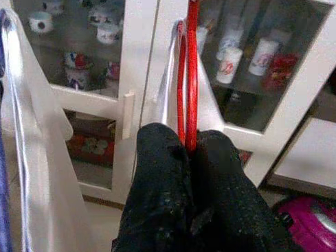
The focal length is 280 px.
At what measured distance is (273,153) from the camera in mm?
691

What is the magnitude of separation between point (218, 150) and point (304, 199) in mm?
1033

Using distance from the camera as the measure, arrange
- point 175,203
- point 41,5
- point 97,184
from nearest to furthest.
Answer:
point 175,203 → point 41,5 → point 97,184

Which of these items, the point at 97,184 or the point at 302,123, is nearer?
the point at 302,123

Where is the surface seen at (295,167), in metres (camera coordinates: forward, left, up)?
(0.718, -0.323, -0.105)

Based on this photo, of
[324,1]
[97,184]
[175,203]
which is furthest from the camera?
[97,184]

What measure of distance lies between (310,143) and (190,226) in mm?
681

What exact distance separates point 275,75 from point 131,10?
1.123 ft

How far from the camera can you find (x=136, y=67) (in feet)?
2.002

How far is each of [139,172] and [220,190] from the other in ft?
0.066

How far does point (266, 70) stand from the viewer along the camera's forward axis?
626 mm

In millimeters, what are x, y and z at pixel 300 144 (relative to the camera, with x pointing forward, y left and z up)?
(670, -312, -43)

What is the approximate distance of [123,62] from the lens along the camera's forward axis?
61.2 cm

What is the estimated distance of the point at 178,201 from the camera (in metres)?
0.063

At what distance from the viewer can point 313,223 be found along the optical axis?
889mm

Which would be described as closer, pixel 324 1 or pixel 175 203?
pixel 175 203

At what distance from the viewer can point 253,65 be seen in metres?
0.629

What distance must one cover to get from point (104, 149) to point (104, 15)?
1.497 ft

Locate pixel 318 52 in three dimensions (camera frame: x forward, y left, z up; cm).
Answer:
(52.5, -28.3, 13.7)

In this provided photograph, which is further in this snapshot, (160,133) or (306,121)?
(306,121)

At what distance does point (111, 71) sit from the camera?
0.679m

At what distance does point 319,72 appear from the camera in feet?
1.786

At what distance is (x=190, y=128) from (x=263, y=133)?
24.21 inches
